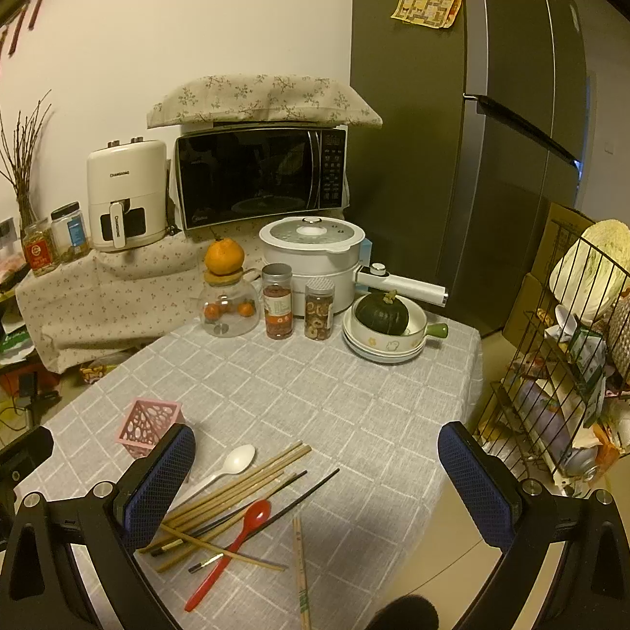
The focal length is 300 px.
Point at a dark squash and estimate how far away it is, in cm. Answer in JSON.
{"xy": [379, 311], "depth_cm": 53.2}
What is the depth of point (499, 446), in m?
0.56
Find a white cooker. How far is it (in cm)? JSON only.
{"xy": [317, 245], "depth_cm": 56.4}
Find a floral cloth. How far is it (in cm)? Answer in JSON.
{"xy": [225, 97], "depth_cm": 48.6}
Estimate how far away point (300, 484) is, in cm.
37.6
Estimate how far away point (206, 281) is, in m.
0.58
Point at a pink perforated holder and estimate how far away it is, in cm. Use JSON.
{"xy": [147, 420], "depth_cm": 37.1}
